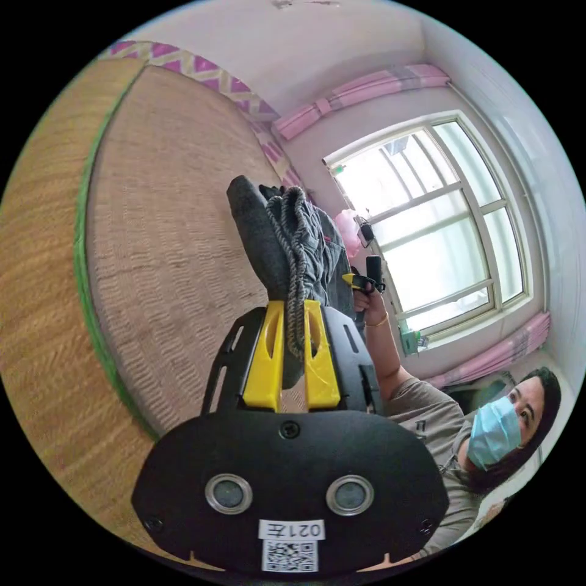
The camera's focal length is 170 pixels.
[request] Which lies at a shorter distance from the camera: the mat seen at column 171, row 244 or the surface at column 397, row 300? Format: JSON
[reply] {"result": "mat seen at column 171, row 244"}
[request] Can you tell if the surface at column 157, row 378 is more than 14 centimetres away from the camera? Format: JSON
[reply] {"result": true}
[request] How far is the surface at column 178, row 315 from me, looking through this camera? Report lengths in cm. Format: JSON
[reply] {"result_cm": 36.1}
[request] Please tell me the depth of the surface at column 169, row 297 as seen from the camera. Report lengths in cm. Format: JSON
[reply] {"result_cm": 35.3}
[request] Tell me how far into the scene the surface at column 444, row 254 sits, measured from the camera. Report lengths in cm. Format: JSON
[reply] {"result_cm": 197.9}
